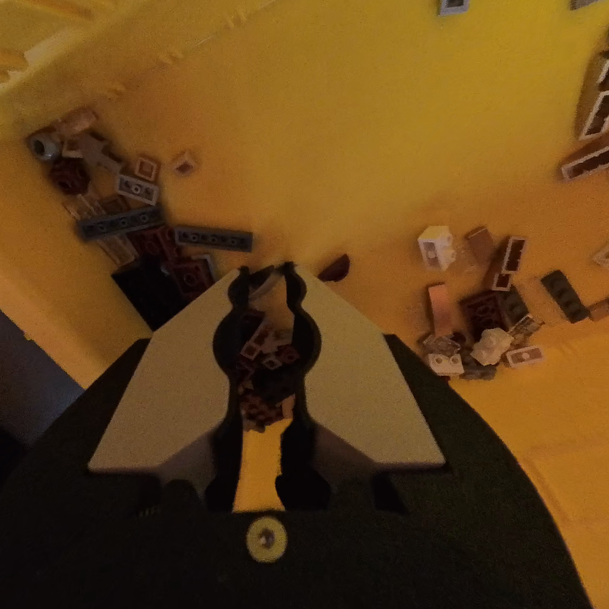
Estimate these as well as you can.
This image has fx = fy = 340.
[INFO] the spot at column 256, row 45 camera range (cm): 11.0
[INFO] distance camera to the spot at column 396, row 302 (cm): 17.0
[INFO] estimated depth of the spot at column 518, row 150 (cm): 13.5
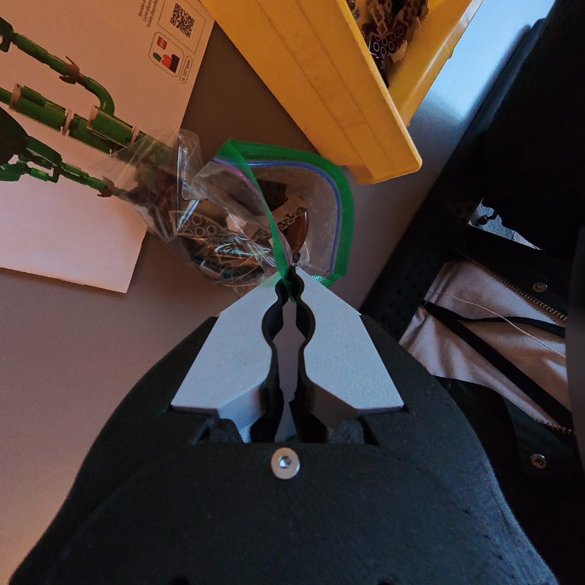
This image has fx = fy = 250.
[INFO] the spot at column 108, row 475 camera range (cm): 5.2
[INFO] distance camera to the spot at column 352, row 286 (cm): 30.9
[INFO] estimated depth of the spot at column 214, row 121 (cm): 17.9
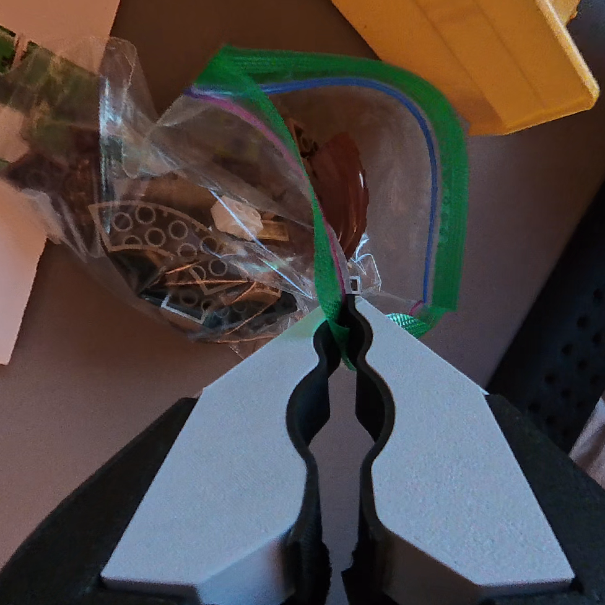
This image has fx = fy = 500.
[INFO] the spot at column 199, row 545 camera range (cm): 6.8
[INFO] distance camera to the spot at column 90, row 524 (cm): 7.3
[INFO] estimated depth of the spot at column 346, row 381 (cm): 26.2
